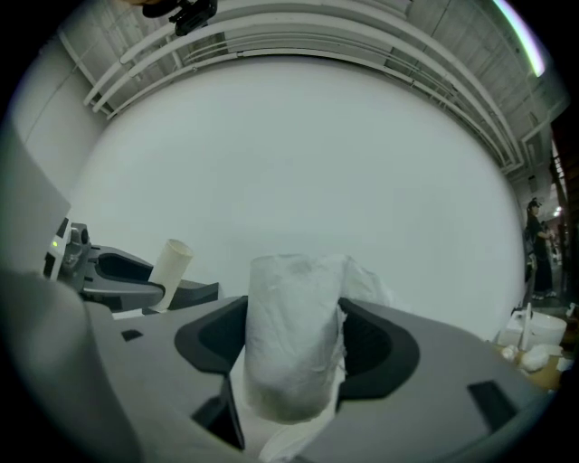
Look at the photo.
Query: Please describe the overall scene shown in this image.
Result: The wide-angle view shows a gripper holding a white, papery bundle in front of a large, plain white surface. Another gripper at the left holds a pale tube, and pipes run along the ceiling above. At the far right, a person in dark clothing stands in the background near some white items.
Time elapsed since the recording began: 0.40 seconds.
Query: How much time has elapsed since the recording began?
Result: 0.40 seconds
Query: Could you estimate how far the fresh toilet paper roll at (x=294, y=311) is from the camera?
Result: approx. 3.5 in
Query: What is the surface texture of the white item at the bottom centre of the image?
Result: Its surface is soft and wrinkled, like crumpled paper.
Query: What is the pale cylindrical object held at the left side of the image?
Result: A hollow-looking cardboard tube
